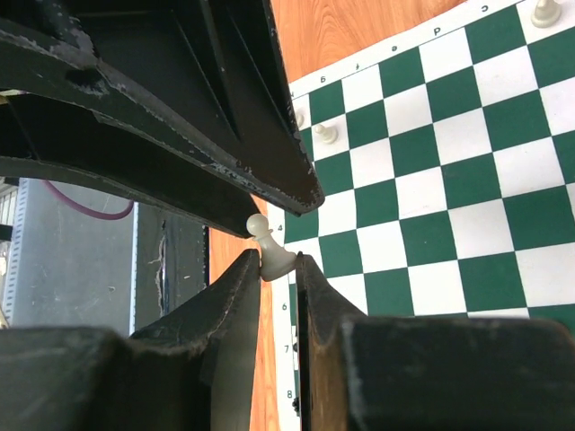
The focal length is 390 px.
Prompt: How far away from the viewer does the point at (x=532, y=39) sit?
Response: 274 mm from the camera.

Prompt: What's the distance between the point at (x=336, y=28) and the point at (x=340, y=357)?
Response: Around 405 mm.

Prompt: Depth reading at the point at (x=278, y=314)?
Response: The point at (x=278, y=314) sits about 355 mm away.

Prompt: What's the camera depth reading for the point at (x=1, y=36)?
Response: Close to 73 mm.

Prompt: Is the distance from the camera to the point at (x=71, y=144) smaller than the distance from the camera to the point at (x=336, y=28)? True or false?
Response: True.

